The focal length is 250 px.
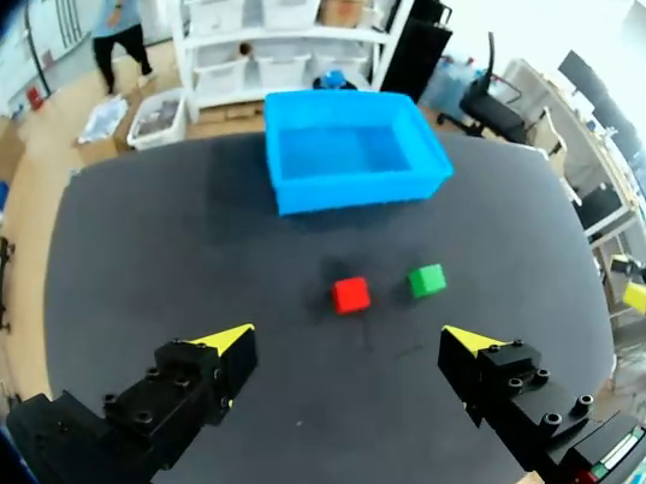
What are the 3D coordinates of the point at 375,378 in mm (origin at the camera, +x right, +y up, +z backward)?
(56, -153, -249)

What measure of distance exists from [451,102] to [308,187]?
74.94 inches

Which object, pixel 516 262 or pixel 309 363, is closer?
pixel 309 363

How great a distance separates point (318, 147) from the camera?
363 millimetres

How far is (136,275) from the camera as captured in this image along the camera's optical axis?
255 millimetres

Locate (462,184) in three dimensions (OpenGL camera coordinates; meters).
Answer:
(0.240, 0.100, -0.384)

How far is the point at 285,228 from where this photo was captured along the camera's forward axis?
30.8 cm

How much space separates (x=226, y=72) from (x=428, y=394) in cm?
151.5

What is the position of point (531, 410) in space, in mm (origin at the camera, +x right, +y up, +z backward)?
(45, -38, -32)

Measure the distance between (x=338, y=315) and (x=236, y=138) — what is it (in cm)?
29.8

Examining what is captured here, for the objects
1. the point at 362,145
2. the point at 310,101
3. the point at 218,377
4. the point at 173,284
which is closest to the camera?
the point at 218,377

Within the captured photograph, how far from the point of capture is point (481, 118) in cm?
106.7

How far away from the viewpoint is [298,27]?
34.41 inches

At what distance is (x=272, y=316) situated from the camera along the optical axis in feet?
0.87

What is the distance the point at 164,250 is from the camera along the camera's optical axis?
27.5 centimetres

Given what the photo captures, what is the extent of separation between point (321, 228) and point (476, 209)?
266mm

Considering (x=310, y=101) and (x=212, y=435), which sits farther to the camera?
(x=310, y=101)

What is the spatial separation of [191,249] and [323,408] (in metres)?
0.24

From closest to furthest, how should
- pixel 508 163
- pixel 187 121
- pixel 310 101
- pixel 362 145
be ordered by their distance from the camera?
pixel 310 101 < pixel 362 145 < pixel 508 163 < pixel 187 121

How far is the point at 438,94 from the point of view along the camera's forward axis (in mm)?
1516

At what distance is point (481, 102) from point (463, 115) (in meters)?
0.62

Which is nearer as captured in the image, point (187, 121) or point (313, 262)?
point (313, 262)

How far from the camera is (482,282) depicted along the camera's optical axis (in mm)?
313
